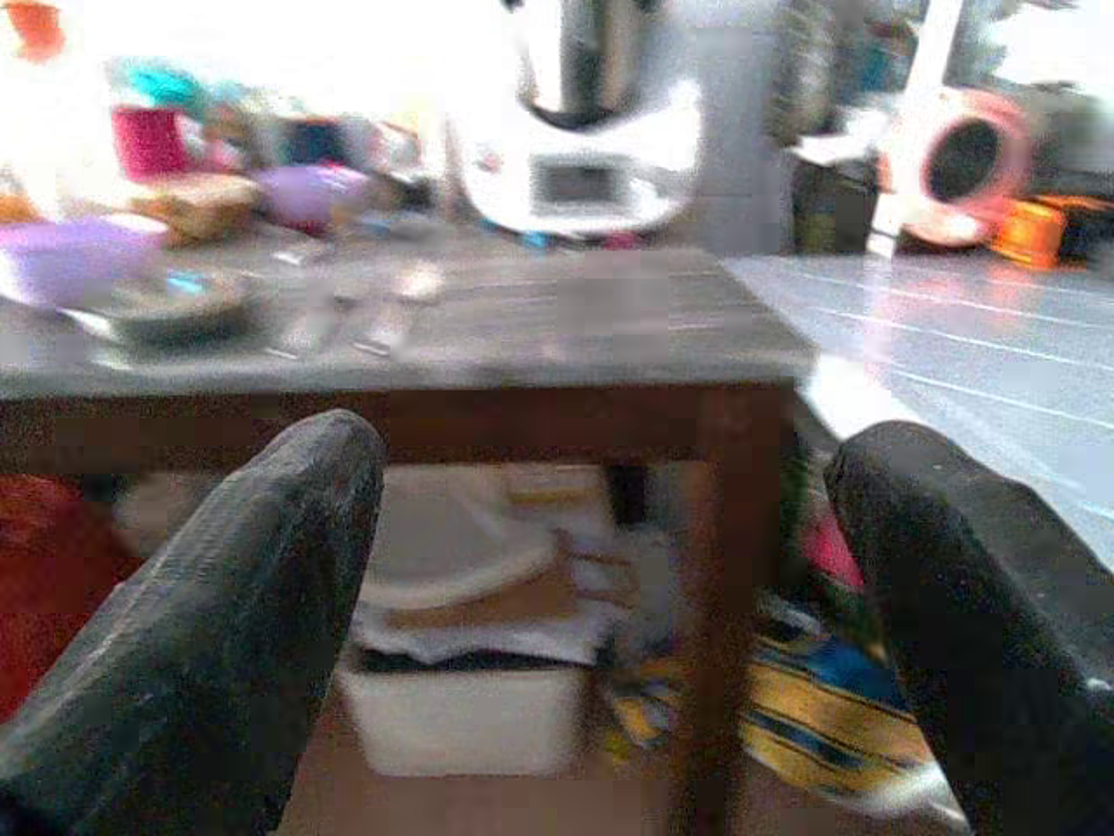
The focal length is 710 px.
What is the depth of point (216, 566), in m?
0.063
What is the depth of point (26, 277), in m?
0.536
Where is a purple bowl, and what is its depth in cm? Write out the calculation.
Pixel: (300, 192)
Edge pixels: (265, 198), (359, 198)
Size in pixels = 359 - 265 = 94 px
Physical size ~ 11.5 cm
Depth = focal length * physical size / size in pixels = 710 * 11.5 / 94 = 86.9 cm
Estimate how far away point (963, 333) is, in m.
0.519
